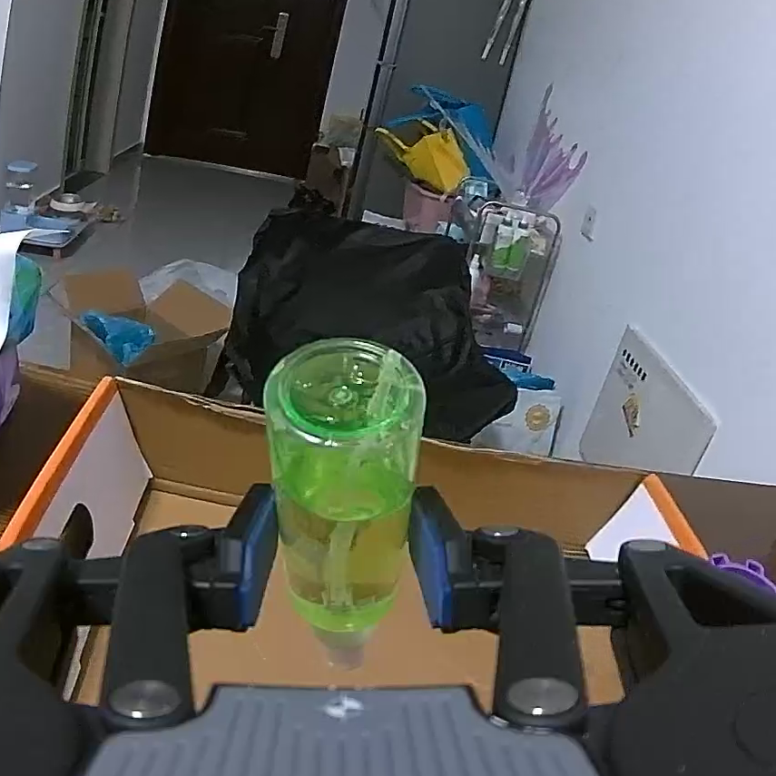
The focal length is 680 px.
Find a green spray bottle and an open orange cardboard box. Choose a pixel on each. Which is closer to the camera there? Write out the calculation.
Green spray bottle: at (346, 456), depth ≈ 11.7 cm
Open orange cardboard box: at (60, 456), depth ≈ 28.2 cm
Depths: 11.7 < 28.2
Closer: green spray bottle
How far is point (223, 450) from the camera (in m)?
0.38
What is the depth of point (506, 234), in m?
1.78
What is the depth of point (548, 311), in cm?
189.1
